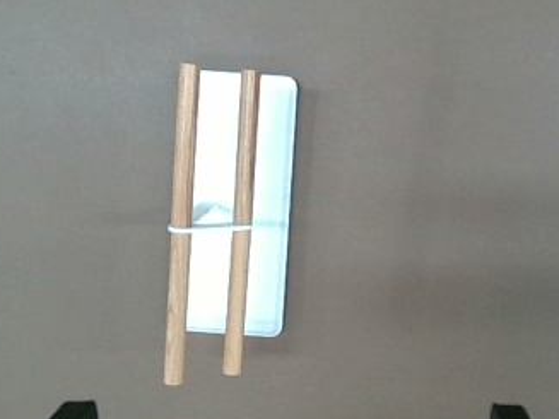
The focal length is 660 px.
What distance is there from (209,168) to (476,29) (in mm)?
271

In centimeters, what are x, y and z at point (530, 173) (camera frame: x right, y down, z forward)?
(23.3, -3.3, 59.5)

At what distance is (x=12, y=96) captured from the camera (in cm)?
62.7

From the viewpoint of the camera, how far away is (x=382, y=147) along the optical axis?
1.980 ft

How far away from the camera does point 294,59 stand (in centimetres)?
60.1

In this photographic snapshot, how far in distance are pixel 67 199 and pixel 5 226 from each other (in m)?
0.065

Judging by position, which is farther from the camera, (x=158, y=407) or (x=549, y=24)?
(x=158, y=407)

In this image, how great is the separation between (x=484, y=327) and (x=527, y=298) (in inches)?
1.91

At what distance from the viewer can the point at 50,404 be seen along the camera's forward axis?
2.161 ft

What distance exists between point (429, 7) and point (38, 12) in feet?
1.166

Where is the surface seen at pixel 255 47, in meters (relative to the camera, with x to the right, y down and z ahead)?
(-0.021, -0.148, 0.603)

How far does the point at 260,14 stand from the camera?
0.599 meters

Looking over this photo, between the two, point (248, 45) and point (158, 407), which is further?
point (158, 407)

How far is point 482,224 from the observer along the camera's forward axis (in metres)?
0.604

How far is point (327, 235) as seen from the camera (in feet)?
2.024

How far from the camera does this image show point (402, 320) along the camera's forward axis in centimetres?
62.1

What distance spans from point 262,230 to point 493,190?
0.708 ft

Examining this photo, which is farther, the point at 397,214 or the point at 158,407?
the point at 158,407

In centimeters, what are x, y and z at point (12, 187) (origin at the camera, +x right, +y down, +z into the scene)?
(-24.7, -2.1, 63.7)

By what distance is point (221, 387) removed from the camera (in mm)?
643

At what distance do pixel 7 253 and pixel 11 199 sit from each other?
52mm
